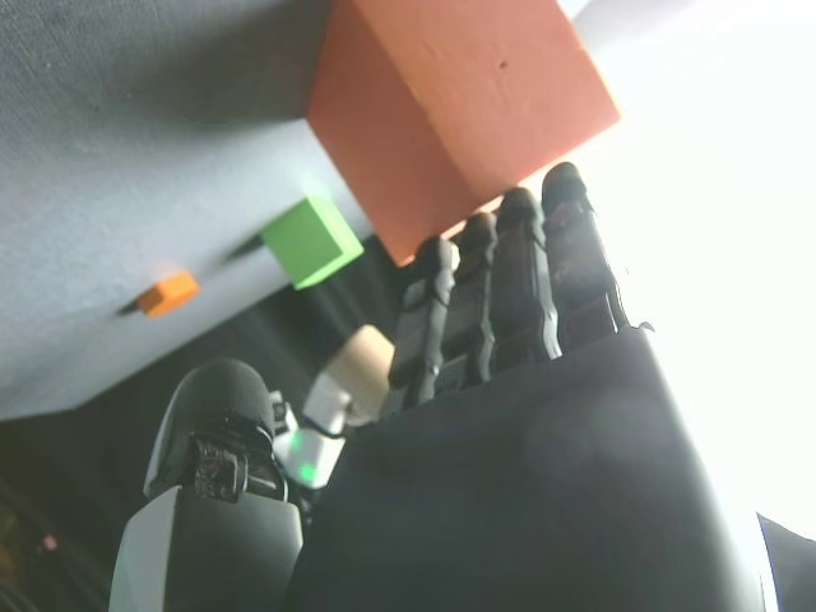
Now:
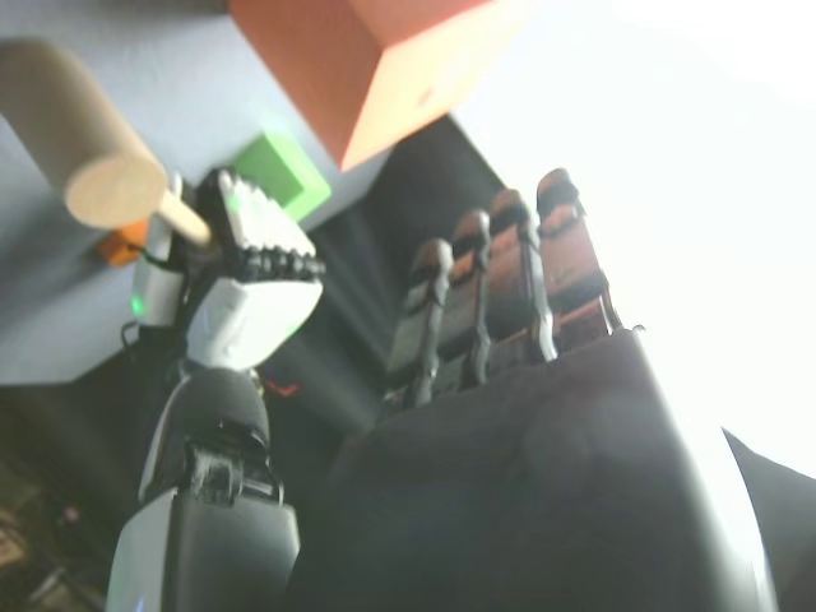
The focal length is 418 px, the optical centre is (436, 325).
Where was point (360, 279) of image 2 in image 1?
[367, 313]
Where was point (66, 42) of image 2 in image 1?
[163, 153]
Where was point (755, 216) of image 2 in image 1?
[755, 286]
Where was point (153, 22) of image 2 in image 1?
[241, 131]
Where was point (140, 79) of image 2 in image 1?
[216, 172]
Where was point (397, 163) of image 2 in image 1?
hidden
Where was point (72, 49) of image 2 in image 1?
[166, 157]
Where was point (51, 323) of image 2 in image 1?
[74, 363]
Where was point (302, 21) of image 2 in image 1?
[393, 155]
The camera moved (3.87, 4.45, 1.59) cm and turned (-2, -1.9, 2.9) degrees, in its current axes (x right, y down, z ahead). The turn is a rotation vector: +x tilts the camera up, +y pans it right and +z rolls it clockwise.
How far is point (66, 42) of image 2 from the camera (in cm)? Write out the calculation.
Match in image 1: (163, 153)
Lens distortion: too large to triangulate
Estimated depth ~ 17.8 cm
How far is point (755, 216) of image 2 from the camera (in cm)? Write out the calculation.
Match in image 1: (755, 286)
Lens distortion: small
With the camera's turn undone = (755, 286) rotated by (2, 1.9, -2.9) degrees = (776, 253)
Disparity in y = 253 - 216 = 37 px
Pixels from centre = 253 - 325 = -72 px
Depth = (focal length * move down - pixels from centre * move ahead) / disparity = (418 * 4.45 - (-72) * 1.59) / 37 = (1860.1 - (-114.48)) / 37 = 1974.58 / 37 = 53.4 cm
